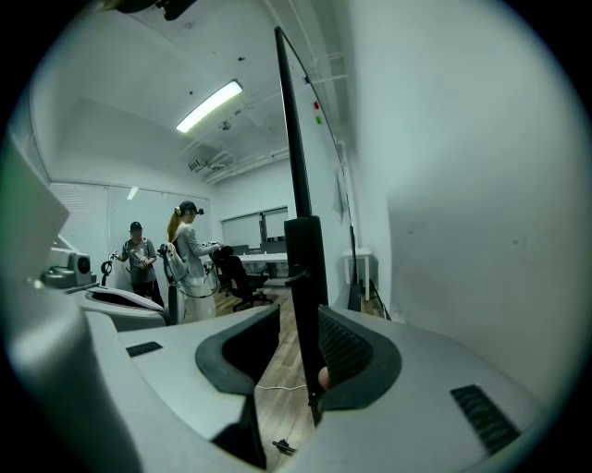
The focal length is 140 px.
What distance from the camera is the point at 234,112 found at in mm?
1645

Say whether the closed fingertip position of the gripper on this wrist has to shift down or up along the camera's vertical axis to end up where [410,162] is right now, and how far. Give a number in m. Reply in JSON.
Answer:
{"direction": "up", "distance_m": 0.509}

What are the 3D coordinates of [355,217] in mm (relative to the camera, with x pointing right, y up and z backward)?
(1125, 358, -2582)

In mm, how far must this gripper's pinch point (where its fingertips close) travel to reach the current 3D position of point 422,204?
913

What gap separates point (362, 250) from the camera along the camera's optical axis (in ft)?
7.239

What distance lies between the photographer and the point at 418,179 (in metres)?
0.616

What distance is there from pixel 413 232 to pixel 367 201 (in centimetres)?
157.2

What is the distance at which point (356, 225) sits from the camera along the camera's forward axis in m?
2.582

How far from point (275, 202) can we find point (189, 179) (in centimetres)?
238.2

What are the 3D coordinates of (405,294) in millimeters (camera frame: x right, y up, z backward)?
(871, -471, -915)

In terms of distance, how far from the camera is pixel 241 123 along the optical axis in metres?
2.415

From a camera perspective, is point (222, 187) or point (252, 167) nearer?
point (252, 167)

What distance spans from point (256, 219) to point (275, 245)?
0.882m

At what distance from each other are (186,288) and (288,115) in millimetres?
1561

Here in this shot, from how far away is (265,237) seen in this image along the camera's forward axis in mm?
3342

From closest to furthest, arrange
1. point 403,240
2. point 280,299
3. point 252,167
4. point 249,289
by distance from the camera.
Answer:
point 403,240 < point 249,289 < point 280,299 < point 252,167

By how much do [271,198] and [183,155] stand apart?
8.310 ft

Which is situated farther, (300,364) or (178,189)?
(178,189)

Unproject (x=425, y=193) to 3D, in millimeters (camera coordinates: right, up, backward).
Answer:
(683, 228, -578)

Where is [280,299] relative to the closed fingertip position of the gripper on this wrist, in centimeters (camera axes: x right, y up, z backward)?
(-29.7, -109.6, -226.4)

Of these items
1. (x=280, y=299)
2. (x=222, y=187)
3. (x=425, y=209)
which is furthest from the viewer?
(x=222, y=187)

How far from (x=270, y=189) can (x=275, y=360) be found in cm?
316.6

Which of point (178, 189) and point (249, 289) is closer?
point (249, 289)

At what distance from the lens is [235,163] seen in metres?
3.029

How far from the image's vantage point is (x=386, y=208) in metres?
1.319

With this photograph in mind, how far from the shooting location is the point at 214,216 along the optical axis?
358.0 centimetres

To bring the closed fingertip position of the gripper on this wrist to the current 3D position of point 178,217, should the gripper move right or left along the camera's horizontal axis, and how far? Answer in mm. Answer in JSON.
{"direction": "left", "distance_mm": 1142}
